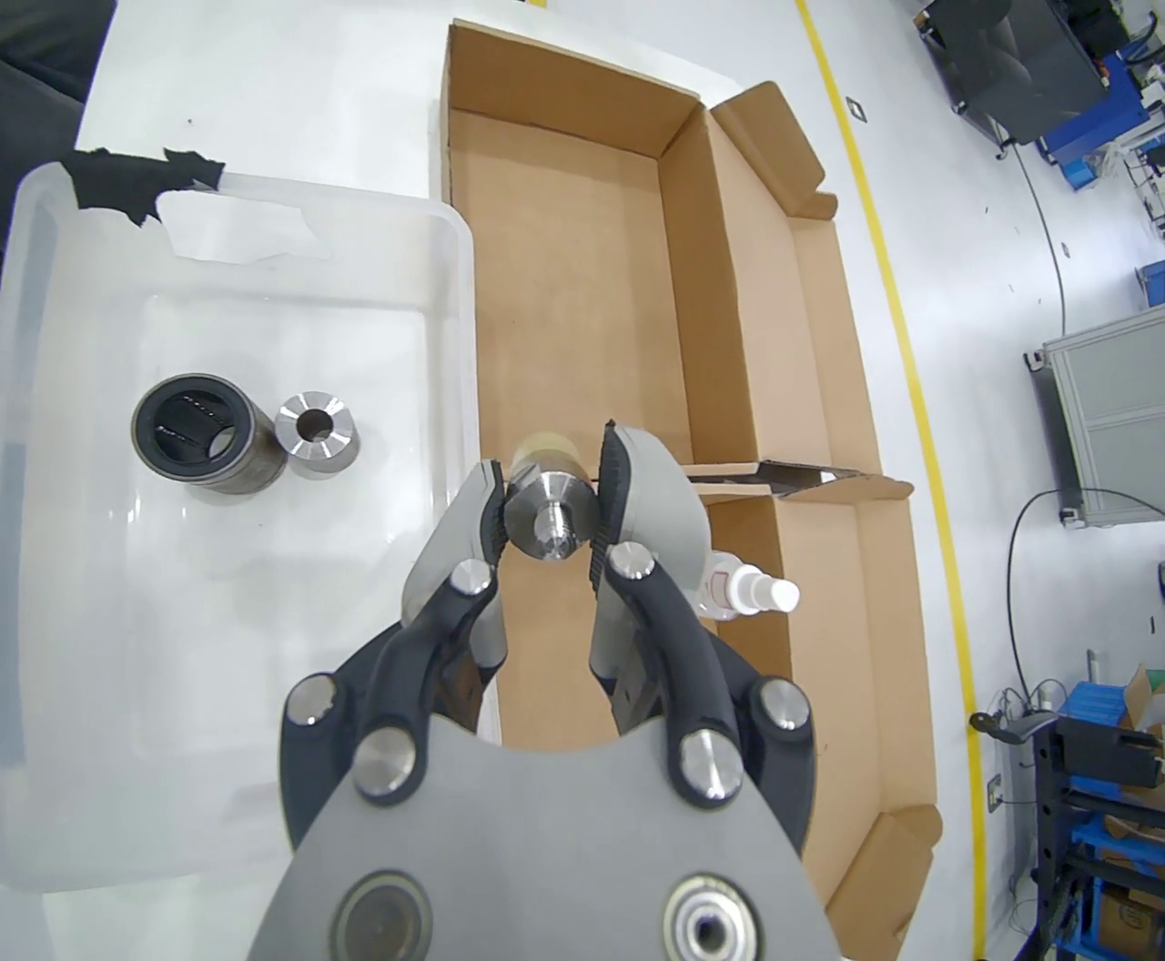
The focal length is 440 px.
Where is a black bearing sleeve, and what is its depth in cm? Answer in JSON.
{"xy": [204, 440], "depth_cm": 24.7}
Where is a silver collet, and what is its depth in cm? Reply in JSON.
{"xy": [315, 434], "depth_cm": 24.5}
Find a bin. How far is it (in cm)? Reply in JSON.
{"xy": [238, 227], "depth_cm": 21.8}
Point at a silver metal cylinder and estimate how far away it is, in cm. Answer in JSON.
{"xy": [546, 520], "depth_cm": 10.9}
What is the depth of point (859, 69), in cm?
185.0
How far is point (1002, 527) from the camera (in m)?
1.719
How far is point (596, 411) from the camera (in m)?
0.346
